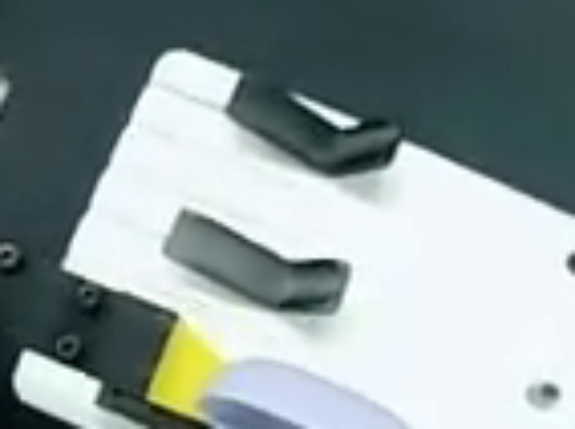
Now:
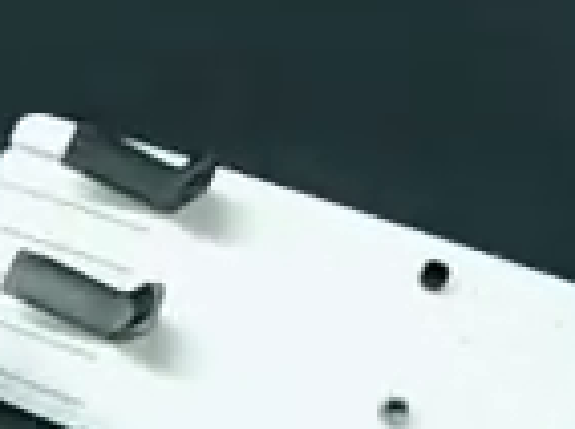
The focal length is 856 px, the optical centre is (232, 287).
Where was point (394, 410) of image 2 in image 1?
[545, 394]
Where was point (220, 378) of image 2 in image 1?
[385, 353]
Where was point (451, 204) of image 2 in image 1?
out of view
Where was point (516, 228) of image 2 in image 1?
out of view
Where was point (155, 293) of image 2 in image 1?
[338, 270]
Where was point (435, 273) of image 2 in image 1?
out of view
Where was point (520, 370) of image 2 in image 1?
out of view
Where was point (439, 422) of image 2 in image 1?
out of view
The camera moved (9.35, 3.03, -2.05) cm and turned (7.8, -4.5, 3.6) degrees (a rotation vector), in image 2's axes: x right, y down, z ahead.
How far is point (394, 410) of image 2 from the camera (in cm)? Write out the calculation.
Same point in image 1: (545, 394)
Lens distortion: too large to triangulate
Depth by eye: about 33.7 cm
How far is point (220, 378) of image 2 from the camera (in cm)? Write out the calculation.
Same point in image 1: (385, 353)
Lens distortion: small
With the camera's turn undone = (385, 353) rotated by (-7.8, 4.5, -3.6) degrees = (467, 462)
Shift in x = 467 - 220 = 247 px
Pixels from centre = 467 - 232 = 235 px
Depth = (focal length * move right - pixels from centre * move ahead) / shift = (856 * 9.35 - 235 * (-2.05)) / 247 = (8003.6 - (-481.75)) / 247 = 8485.35 / 247 = 34.4 cm
